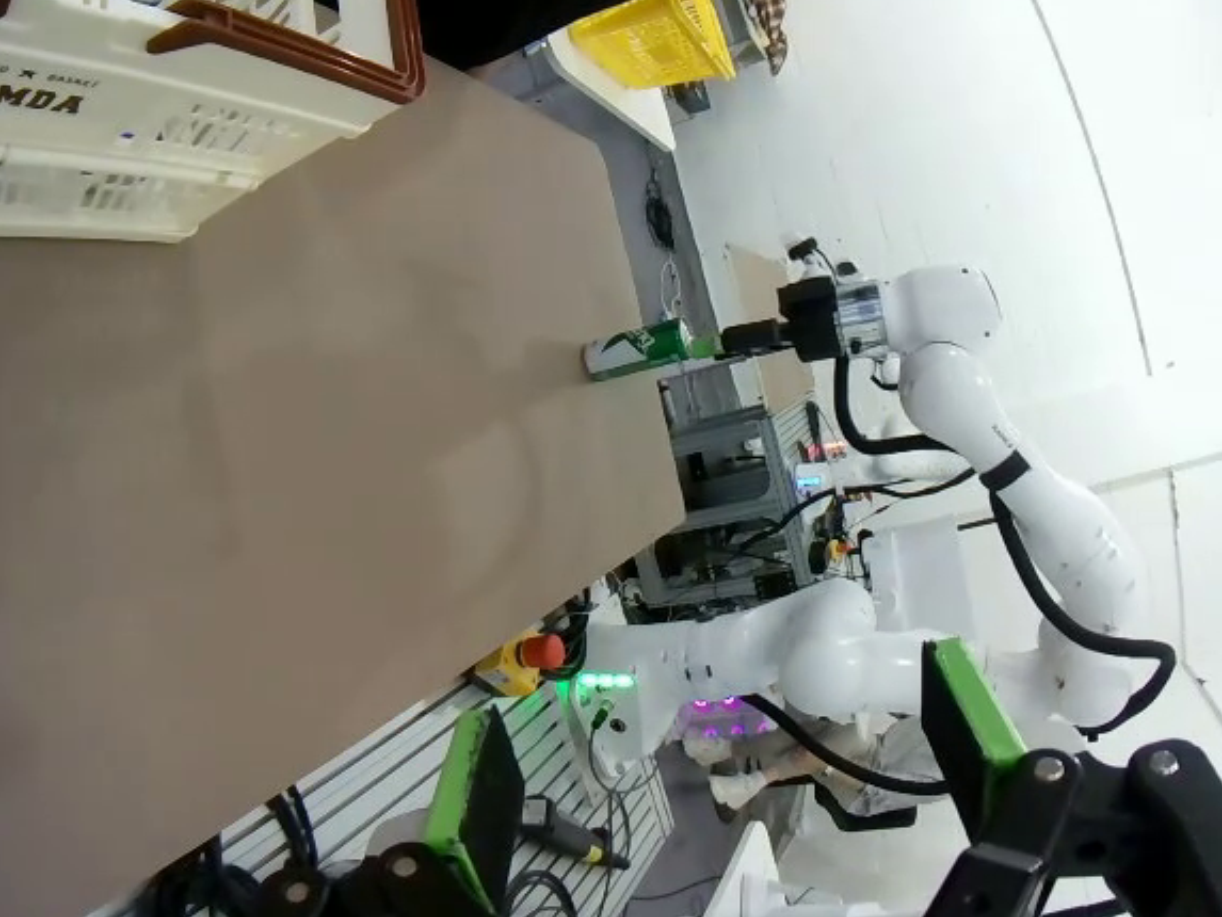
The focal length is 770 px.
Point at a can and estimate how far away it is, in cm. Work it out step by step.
Pixel: (651, 346)
Edge pixels: (585, 365), (692, 335)
Size in the image = √((692 - 585)² + (365 - 335)²) = 111 px
Physical size ≈ 13.9 cm
Distance = focal length · physical size / size in the image = 770 · 13.9 / 111 = 96.4 cm
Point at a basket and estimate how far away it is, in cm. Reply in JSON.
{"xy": [655, 41], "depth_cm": 116.8}
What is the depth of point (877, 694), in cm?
84.4
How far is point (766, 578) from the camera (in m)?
2.807
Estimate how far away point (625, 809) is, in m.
1.033
